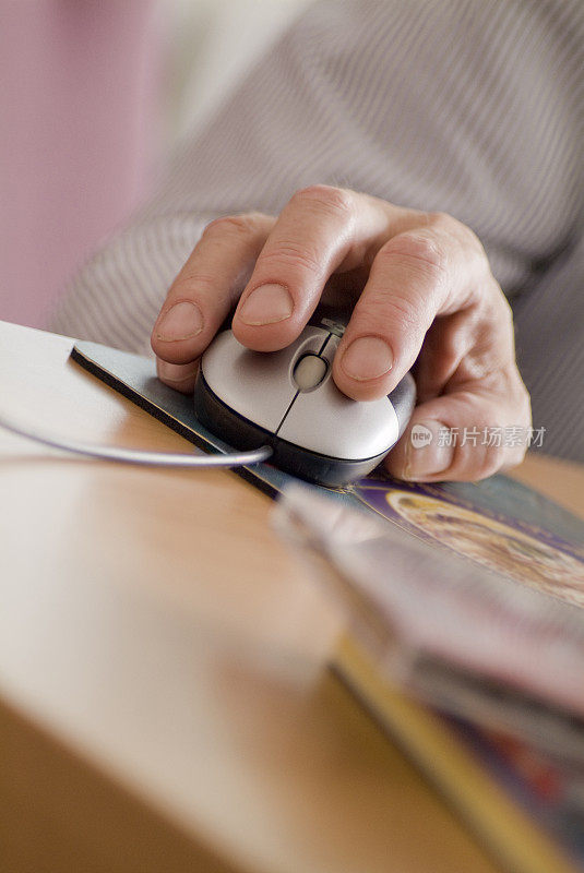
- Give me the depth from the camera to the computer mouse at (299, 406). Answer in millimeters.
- 318 millimeters
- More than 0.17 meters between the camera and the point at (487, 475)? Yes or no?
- yes
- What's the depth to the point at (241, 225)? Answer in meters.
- 0.381 meters
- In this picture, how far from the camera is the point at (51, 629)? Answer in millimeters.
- 213 millimeters
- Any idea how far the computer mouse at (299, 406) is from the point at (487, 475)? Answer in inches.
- 4.0 inches
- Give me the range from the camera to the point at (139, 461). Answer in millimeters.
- 287 millimeters
